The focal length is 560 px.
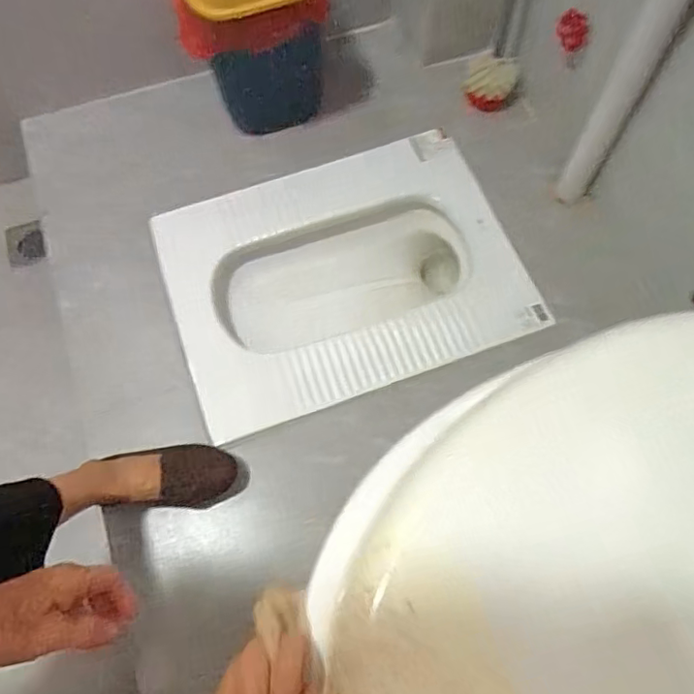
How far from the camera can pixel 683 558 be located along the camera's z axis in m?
0.368

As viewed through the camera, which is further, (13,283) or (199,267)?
(13,283)

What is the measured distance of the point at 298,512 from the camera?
2.687 feet

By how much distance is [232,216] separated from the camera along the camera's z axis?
1000 millimetres

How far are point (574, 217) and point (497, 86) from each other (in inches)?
11.56

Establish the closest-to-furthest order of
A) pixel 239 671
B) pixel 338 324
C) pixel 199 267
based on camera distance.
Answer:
1. pixel 239 671
2. pixel 199 267
3. pixel 338 324

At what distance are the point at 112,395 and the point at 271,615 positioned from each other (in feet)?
2.351

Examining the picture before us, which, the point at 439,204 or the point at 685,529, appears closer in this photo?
the point at 685,529

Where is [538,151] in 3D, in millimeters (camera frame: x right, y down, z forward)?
(354, -361, 1036)

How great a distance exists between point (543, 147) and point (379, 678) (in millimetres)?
952

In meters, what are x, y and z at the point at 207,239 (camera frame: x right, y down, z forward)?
(-0.245, -0.189, 0.986)

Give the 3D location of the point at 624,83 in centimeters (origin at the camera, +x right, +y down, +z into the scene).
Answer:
(41.1, -39.0, 82.9)

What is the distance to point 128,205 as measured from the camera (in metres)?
1.158

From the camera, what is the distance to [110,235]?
117.4cm

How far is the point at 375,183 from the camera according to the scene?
1044 millimetres

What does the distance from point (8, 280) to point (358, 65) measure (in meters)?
0.903

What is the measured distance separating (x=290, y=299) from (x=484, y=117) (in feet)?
1.730

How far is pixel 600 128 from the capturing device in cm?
90.8

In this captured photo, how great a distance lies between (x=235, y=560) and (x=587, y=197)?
85.6cm

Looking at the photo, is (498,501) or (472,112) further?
(472,112)

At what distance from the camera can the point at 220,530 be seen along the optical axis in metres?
0.812

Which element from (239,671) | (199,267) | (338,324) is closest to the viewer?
(239,671)

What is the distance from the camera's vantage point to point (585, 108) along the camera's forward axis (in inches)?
36.09
